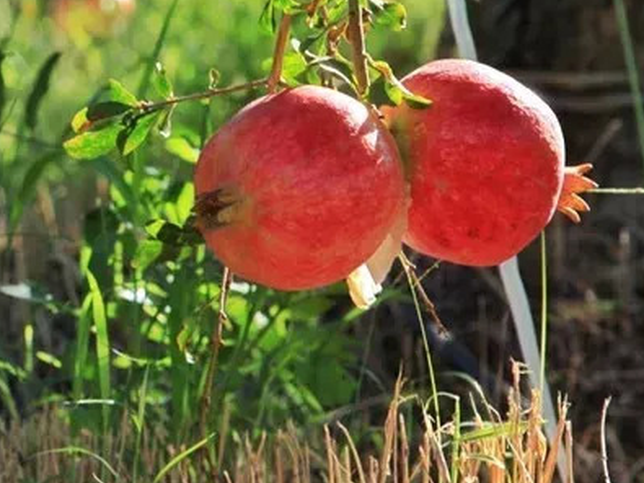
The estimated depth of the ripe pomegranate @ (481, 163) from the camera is 1199 millimetres.
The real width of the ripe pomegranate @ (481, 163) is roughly 90 millimetres.
